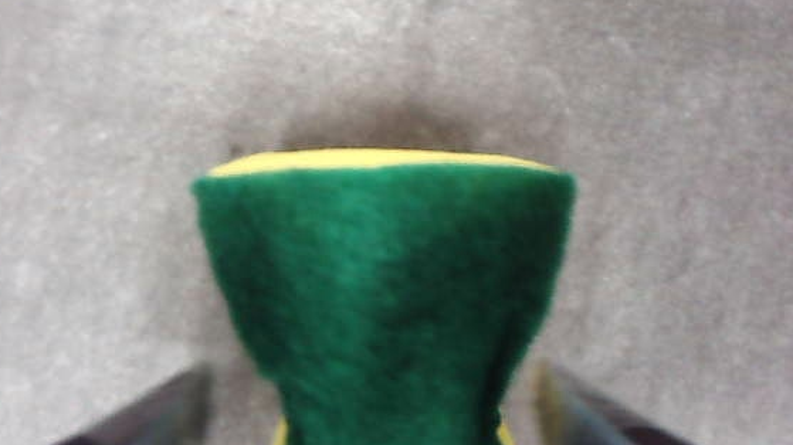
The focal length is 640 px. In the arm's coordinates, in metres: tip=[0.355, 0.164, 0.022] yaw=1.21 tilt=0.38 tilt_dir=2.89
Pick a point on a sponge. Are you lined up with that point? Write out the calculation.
Sponge: pixel (386, 271)
Spot straight below the gripper: (375, 376)
Gap right in the picture ≈ 0.002 m
Gap up in the picture ≈ 0.022 m
Picture right, in the arm's axes = (cos(yaw), sin(yaw)) = (cos(1.21), sin(1.21)) = (0.353, 0.936)
Picture up, in the arm's axes = (-sin(yaw), cos(yaw)) = (-0.936, 0.353)
Move = gap right × picture right + gap up × picture up = 0.002 × (0.353, 0.936) + 0.022 × (-0.936, 0.353) = (-0.020, 0.010) m
Goal = tip + move = (0.355, 0.164) + (-0.020, 0.010) = (0.335, 0.174) m
Length of the move = √((-0.020)² + 0.010²) = 0.022 m
Lined up (within 0.02 m)? 0.022 ≥ 0.02, so no
